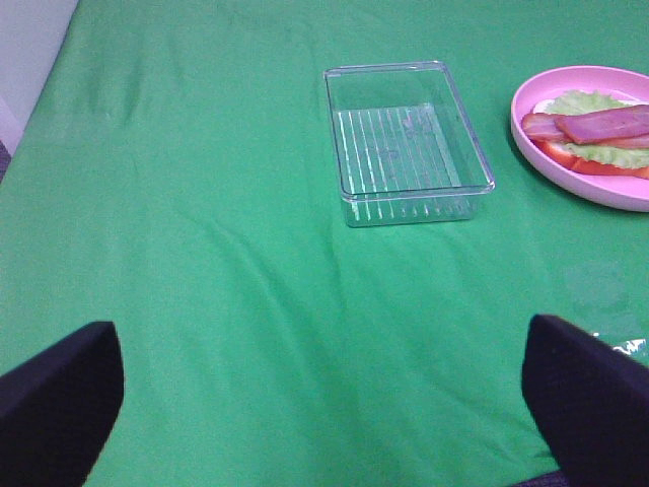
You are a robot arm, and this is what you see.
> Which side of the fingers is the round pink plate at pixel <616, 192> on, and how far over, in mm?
right by 265 millimetres
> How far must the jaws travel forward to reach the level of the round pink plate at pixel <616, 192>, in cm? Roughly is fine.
32 centimetres
